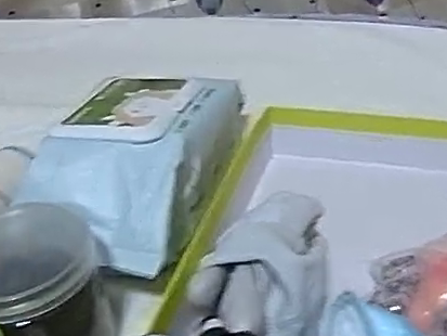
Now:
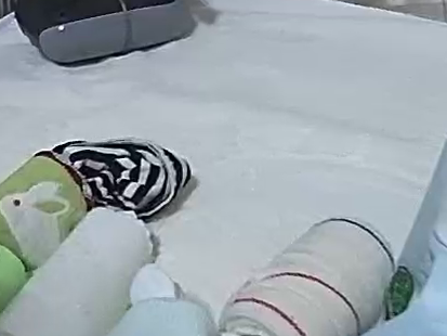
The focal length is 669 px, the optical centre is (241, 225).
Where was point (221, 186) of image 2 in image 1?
out of view
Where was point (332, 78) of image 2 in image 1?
[48, 75]
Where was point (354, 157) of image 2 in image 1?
[51, 124]
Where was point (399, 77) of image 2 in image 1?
[102, 64]
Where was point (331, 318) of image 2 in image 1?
out of view
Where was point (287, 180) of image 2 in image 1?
out of view
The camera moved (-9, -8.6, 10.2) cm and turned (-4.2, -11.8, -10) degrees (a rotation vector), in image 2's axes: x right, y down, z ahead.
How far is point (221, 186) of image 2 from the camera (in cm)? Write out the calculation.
In image 1: out of view, so can't triangulate
Estimated depth ≈ 37.4 cm
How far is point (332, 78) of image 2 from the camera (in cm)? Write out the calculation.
In image 1: (48, 75)
Lens distortion: too large to triangulate
Estimated depth ≈ 46.8 cm
